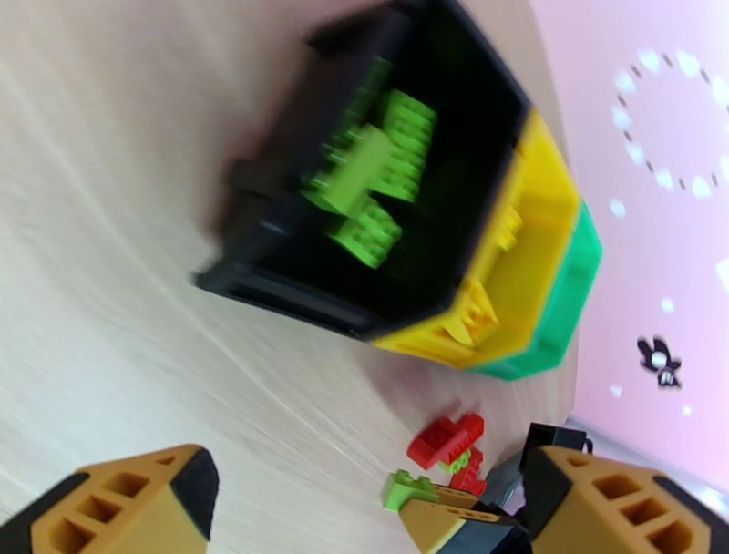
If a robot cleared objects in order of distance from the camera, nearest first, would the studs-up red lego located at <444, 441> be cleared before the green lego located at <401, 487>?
No

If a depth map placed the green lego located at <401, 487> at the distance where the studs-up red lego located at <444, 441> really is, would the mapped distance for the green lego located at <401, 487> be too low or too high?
Too high

